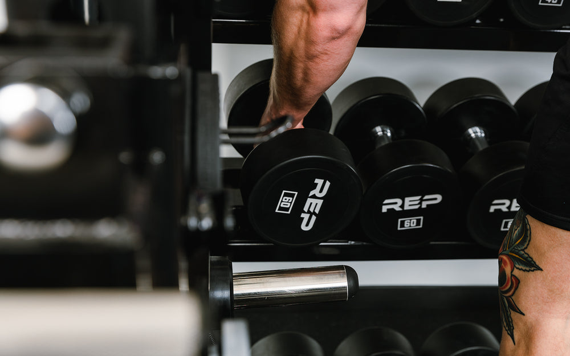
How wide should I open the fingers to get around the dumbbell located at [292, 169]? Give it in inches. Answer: 6.7 inches.
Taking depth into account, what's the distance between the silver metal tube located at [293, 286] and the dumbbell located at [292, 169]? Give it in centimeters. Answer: 25.8 centimeters.
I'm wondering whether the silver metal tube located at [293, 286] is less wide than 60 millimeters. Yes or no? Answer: Yes.
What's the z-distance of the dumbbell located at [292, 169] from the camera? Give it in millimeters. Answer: 1149 millimeters.
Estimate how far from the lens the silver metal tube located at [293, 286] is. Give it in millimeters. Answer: 936 millimeters.
